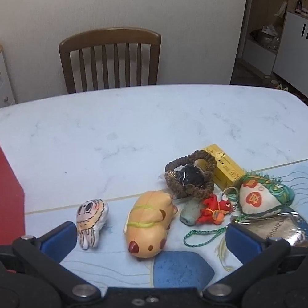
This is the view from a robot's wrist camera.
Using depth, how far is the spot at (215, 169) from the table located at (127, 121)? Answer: 19.3 centimetres
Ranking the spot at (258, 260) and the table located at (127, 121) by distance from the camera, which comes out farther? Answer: The table located at (127, 121)
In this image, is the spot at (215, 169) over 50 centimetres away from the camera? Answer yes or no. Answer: No
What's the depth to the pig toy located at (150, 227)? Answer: 22.3 centimetres
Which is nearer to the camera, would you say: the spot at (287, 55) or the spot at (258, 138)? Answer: The spot at (258, 138)
